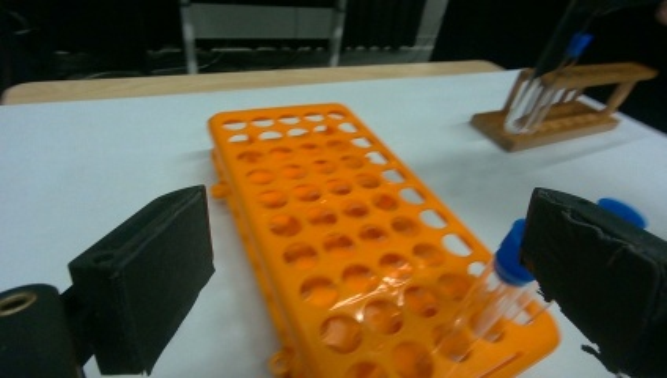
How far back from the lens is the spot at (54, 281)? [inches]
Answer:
7.6
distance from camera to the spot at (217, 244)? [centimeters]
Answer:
23.2
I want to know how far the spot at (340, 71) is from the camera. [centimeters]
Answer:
55.9
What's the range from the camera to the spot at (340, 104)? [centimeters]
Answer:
31.3
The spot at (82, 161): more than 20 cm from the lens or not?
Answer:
yes
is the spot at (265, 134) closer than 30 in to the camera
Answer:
yes
